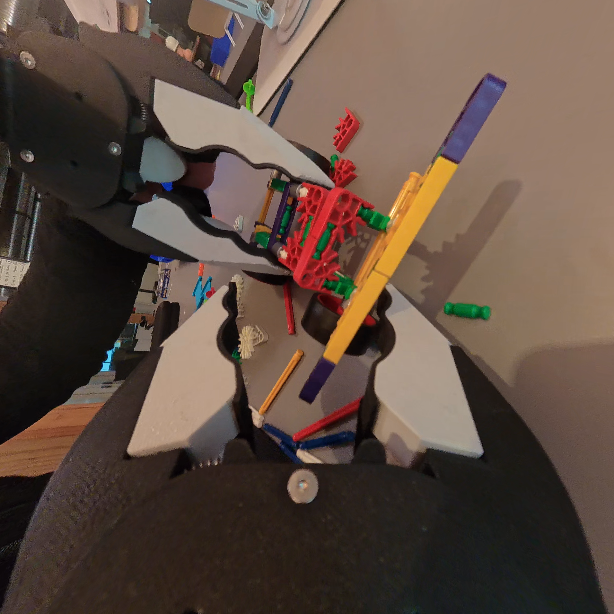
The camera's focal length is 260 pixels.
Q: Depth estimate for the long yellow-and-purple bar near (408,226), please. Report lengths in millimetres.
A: 80 millimetres
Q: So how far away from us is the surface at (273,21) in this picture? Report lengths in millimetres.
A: 357 millimetres
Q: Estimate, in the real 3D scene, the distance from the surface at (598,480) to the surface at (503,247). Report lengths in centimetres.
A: 8.6 centimetres
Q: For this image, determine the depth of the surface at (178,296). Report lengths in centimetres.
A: 70.5 centimetres
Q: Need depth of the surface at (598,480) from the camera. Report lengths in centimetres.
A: 8.2 centimetres
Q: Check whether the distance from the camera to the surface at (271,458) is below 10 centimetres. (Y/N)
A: N
